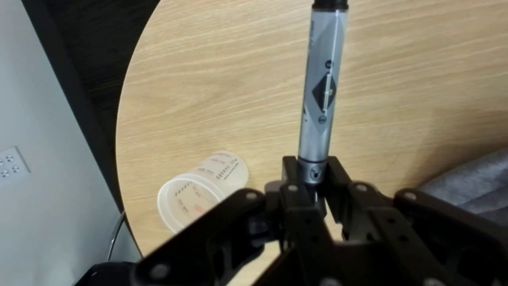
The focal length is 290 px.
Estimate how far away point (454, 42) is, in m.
0.297
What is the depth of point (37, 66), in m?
1.221
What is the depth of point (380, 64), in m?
0.326
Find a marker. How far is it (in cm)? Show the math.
Location: (328, 18)
Endpoints: (304, 89), (336, 92)
Size in the image = √((336 - 304)² + (92 - 89)²) = 32 px
Real size ≈ 1.5 cm
Distance = focal length × real size / size in the image = 290 × 1.5 / 32 = 13.6 cm
